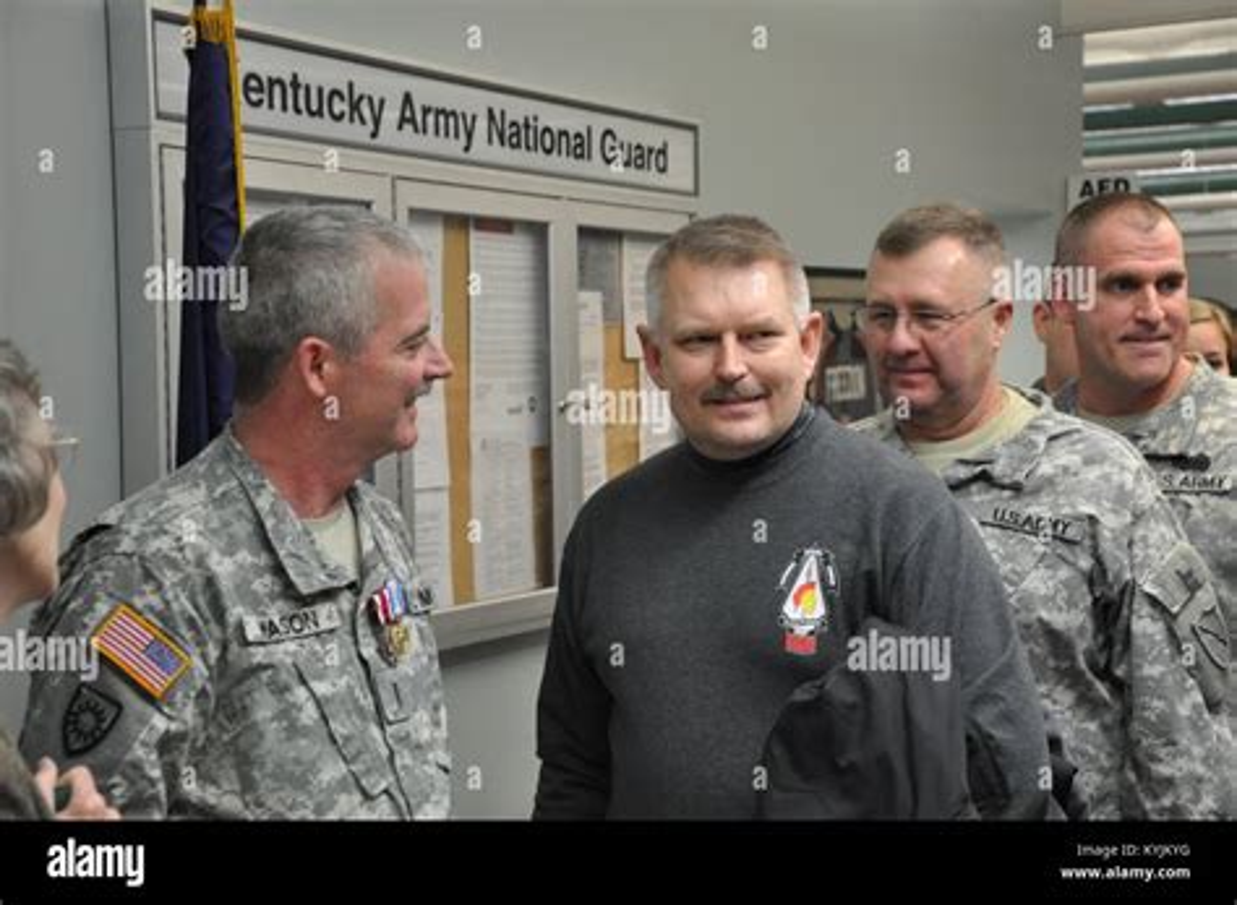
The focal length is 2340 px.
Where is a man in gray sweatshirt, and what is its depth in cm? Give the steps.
Position in the image: (760, 572)
Endpoints: (718, 217), (755, 812)
Size in pixels = sqrt((755 - 718)**2 + (812 - 217)**2) = 596 px
Real size ~ 54.6 cm
Distance = focal length * real size / size in pixels = 2340 * 54.6 / 596 = 214.4 cm
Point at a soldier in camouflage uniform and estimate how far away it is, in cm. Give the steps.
Position in the image: (262, 569)
Endpoints: (210, 815), (361, 215)
Size in pixels = sqrt((361 - 210)**2 + (815 - 215)**2) = 619 px
Real size ~ 59.1 cm
Distance = focal length * real size / size in pixels = 2340 * 59.1 / 619 = 223.4 cm
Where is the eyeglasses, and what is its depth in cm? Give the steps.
Position in the image: (914, 319)
Endpoints: (859, 322), (995, 301)
Size in pixels = sqrt((995 - 859)**2 + (322 - 301)**2) = 138 px
Real size ~ 15.2 cm
Distance = focal length * real size / size in pixels = 2340 * 15.2 / 138 = 257.7 cm
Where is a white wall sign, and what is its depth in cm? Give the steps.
Position in the image: (431, 116)
Endpoints: (155, 63), (692, 163)
Size in pixels = sqrt((692 - 155)**2 + (163 - 63)**2) = 546 px
Real size ~ 86.3 cm
Distance = focal length * real size / size in pixels = 2340 * 86.3 / 546 = 369.9 cm
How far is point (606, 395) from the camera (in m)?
4.266
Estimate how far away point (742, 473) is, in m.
2.176
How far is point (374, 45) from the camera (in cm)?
358.0
